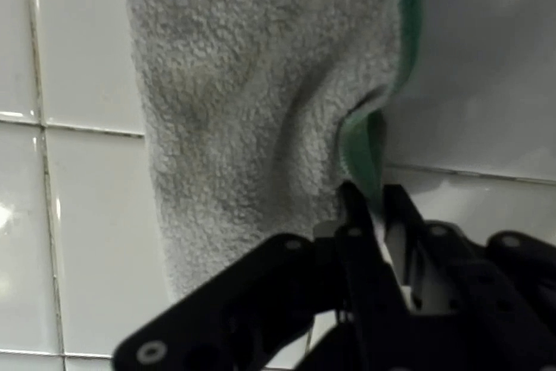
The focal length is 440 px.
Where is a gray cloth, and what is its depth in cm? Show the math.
Position in the image: (264, 19)
Endpoints: (146, 121), (387, 98)
Apparent size = sqrt((387 - 146)^2 + (121 - 98)^2) = 242 px
True size ≈ 8.6 cm
Distance from the camera = focal length * true size / apparent size = 440 * 8.6 / 242 = 15.6 cm
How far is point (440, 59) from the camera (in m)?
0.15
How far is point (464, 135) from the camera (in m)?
0.17
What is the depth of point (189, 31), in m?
0.14
